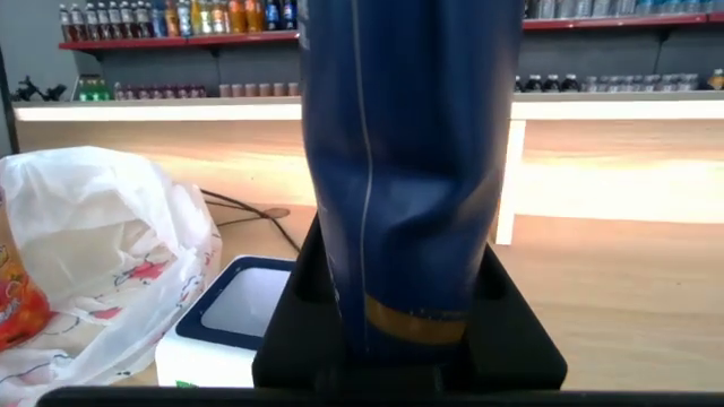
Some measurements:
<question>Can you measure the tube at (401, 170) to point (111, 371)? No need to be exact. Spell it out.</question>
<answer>Thirteen inches.</answer>
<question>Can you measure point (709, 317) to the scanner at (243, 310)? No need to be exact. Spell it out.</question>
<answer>Seventeen inches.</answer>
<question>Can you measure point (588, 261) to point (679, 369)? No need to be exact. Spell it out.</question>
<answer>Six inches.</answer>
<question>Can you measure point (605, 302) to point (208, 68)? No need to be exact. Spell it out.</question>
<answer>Eighty inches.</answer>
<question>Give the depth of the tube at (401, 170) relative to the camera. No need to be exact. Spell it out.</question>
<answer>Two inches.</answer>
